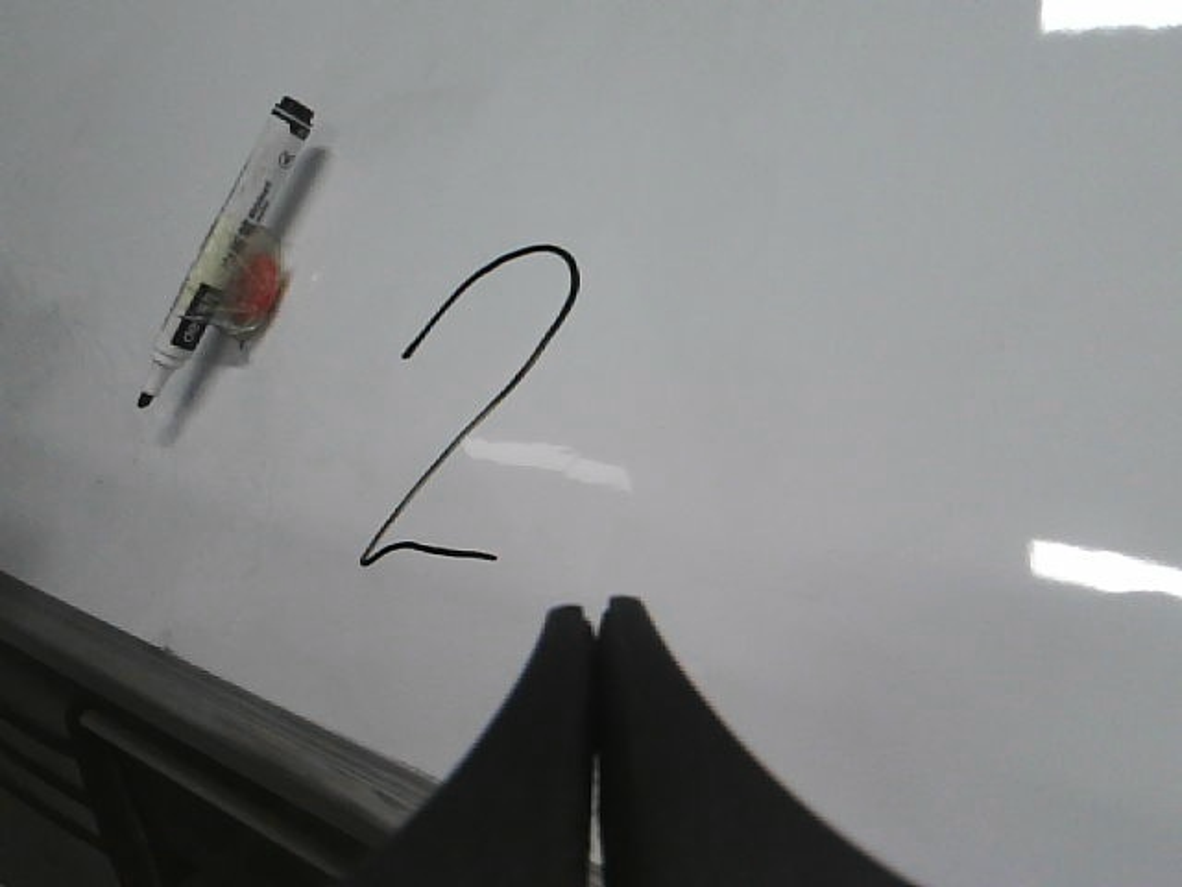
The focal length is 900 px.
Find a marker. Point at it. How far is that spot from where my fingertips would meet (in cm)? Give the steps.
Where the fingertips would meet: pixel (603, 669), depth ≈ 11.7 cm
Marker: pixel (289, 124), depth ≈ 35.7 cm
Ahead = object depth − fingertip depth = 35.7 − 11.7 = 24.0 cm
Right of the fingertips ≈ -12.2 cm
Down from the fingertips ≈ -14.9 cm
Total distance = √(ahead² + right² + down²) = √(24.0² + (-12.2)² + (-14.9)²) = 30.8 cm
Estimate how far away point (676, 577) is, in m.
0.275
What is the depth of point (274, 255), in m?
0.378
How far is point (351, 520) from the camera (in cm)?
33.5
